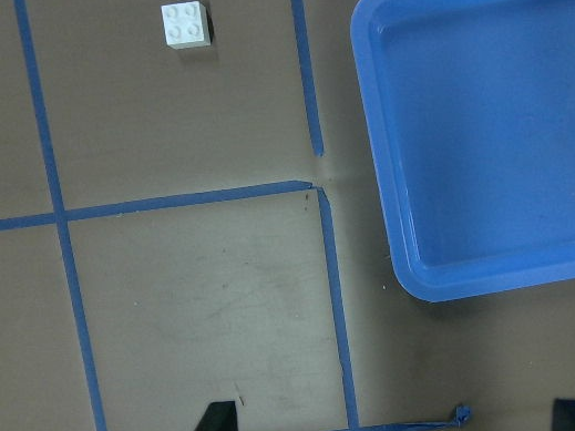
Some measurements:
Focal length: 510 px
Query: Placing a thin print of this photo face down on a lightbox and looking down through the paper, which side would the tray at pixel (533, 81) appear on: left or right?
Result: left
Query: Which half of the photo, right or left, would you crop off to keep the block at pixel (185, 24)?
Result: right
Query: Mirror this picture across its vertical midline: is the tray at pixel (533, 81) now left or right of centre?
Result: left
